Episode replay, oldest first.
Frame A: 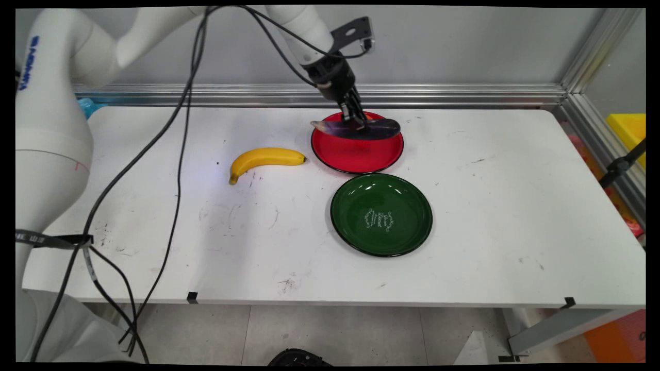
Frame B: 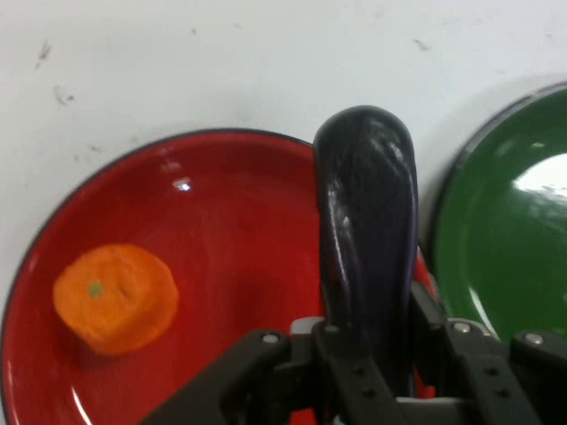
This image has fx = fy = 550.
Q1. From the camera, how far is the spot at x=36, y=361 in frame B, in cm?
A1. About 31.6 cm.

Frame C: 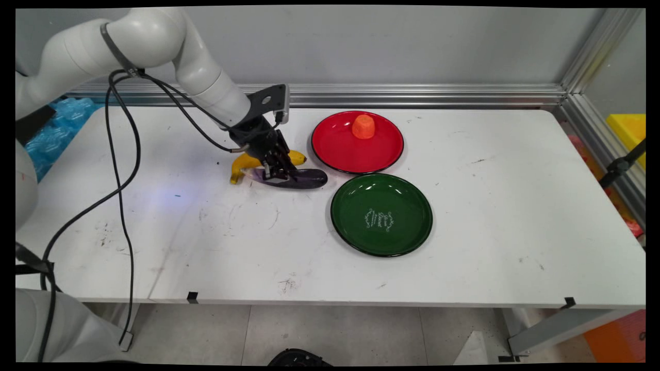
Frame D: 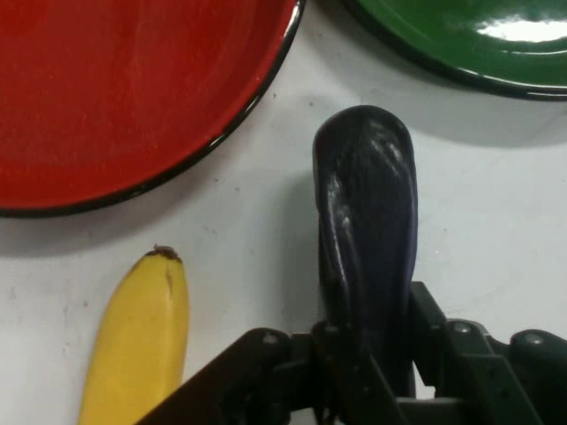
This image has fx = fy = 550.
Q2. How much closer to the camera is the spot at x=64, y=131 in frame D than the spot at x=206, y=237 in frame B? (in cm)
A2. 9.3 cm.

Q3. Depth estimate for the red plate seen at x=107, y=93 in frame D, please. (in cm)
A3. About 24.8 cm.

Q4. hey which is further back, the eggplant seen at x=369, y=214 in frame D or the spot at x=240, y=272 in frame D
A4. The spot at x=240, y=272 in frame D.

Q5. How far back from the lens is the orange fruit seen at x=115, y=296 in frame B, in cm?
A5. About 29.8 cm.

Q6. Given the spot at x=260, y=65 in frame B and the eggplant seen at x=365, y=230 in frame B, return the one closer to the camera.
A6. The eggplant seen at x=365, y=230 in frame B.

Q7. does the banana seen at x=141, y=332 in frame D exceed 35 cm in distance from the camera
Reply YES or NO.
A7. NO.

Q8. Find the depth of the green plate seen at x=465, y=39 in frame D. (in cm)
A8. About 24.1 cm.

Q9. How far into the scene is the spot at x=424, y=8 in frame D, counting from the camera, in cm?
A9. About 24.4 cm.

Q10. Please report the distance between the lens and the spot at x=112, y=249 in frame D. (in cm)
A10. About 24.0 cm.

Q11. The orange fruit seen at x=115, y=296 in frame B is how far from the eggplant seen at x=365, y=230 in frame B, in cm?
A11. About 18.1 cm.

